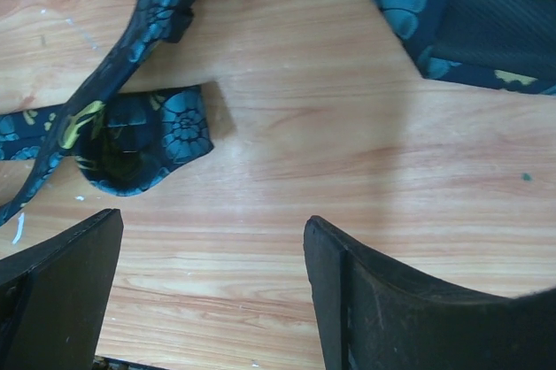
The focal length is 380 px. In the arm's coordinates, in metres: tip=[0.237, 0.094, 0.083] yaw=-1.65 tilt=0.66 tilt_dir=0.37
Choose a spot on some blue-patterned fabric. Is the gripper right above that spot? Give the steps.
Blue-patterned fabric: pixel (131, 135)
Where the gripper would land: (256, 170)
Offset right in the image ≈ -0.073 m
Offset up in the image ≈ 0.017 m
Image right, in the arm's axes = (cos(yaw), sin(yaw)) = (cos(-1.65), sin(-1.65)) = (-0.079, -0.997)
Image up, in the arm's axes = (-sin(yaw), cos(yaw)) = (0.997, -0.079)
Move = offset right · image right + offset up · image up = -0.073 · (-0.079, -0.997) + 0.017 · (0.997, -0.079) = (0.023, 0.071) m
Goal = tip + move = (0.237, 0.094) + (0.023, 0.071) = (0.260, 0.165) m
Distance to move = √(0.023² + 0.071²) = 0.075 m
Lined up (within 0.02 m)? 0.075 ≥ 0.02, so no
